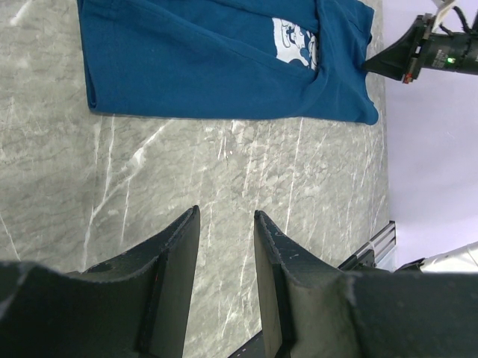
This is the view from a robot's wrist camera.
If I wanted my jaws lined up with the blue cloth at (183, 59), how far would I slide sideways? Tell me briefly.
Roughly 2.1 in left for the blue cloth.
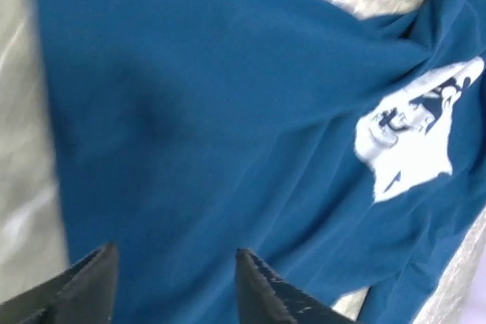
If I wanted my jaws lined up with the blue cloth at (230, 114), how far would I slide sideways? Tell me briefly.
Roughly 1.1 in right for the blue cloth.
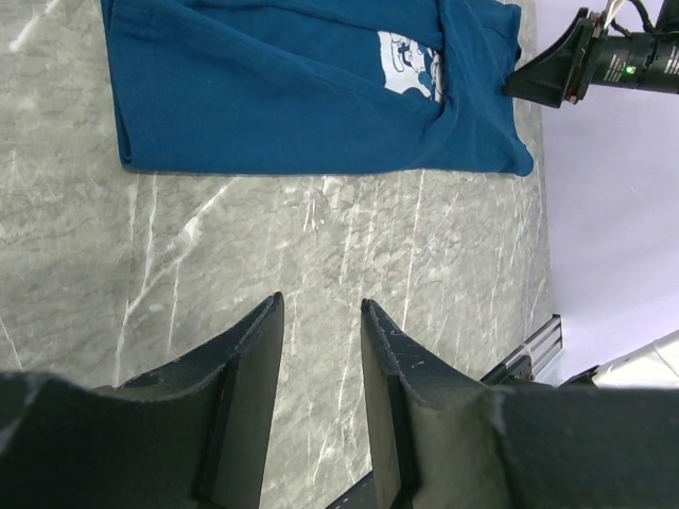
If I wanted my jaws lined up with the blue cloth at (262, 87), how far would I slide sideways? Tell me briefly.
Roughly 2.1 in left for the blue cloth.
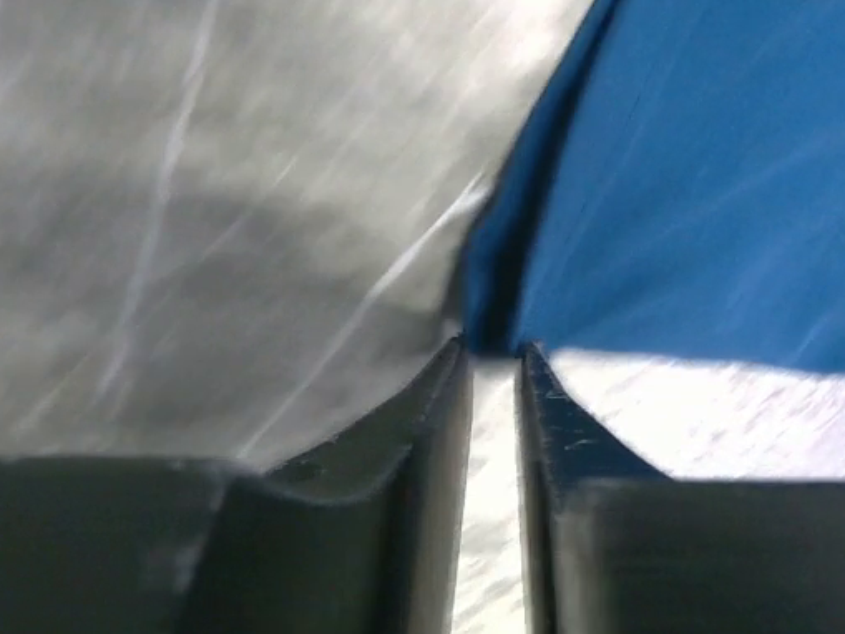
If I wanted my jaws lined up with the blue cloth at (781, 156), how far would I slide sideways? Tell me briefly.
Roughly 3.7 in right for the blue cloth.
